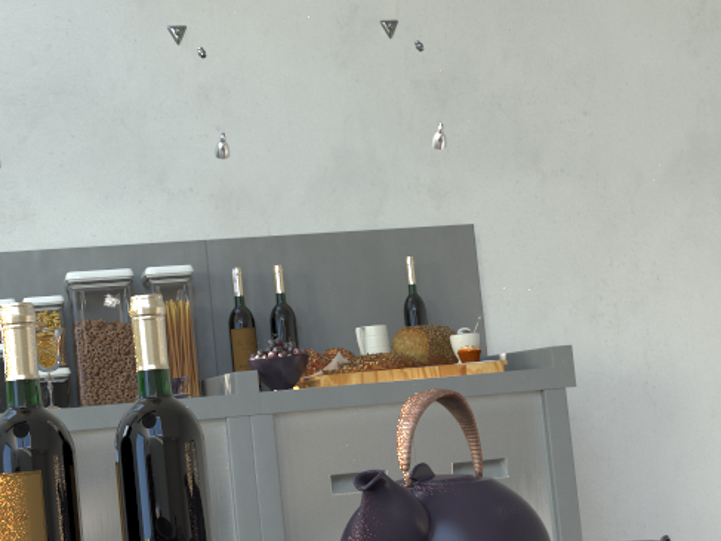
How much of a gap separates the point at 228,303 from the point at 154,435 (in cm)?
225

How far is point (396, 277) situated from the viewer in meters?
3.62

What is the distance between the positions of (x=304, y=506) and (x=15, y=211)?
1.13 metres

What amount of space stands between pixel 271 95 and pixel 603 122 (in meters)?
0.98

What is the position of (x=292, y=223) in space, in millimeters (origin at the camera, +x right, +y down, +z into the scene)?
(-187, -129, 3567)

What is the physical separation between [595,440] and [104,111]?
165 centimetres

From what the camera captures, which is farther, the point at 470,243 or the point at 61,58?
the point at 470,243

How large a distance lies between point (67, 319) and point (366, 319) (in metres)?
0.82

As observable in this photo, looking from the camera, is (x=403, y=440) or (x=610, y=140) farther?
(x=610, y=140)

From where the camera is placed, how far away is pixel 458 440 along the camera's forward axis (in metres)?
3.05

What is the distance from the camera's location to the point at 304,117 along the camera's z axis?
3.61 m

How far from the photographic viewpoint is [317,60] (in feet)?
12.0

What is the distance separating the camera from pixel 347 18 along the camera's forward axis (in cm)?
368

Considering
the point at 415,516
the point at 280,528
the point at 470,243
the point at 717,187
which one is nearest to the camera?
the point at 415,516

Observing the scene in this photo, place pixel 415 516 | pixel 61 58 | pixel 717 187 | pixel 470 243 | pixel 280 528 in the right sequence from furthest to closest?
pixel 717 187
pixel 470 243
pixel 61 58
pixel 280 528
pixel 415 516

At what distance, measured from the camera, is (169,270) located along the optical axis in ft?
10.9

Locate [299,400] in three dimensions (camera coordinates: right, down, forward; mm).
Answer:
(-142, 297, 2933)

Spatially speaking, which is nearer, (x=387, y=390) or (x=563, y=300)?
(x=387, y=390)

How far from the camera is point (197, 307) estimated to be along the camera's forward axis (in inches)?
136

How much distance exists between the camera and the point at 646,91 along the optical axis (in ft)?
12.8

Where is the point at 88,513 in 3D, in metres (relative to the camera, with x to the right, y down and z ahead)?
(-0.61, 0.54, 2.80)

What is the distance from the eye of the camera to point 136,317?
50.2 inches

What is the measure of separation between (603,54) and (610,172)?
1.15 ft
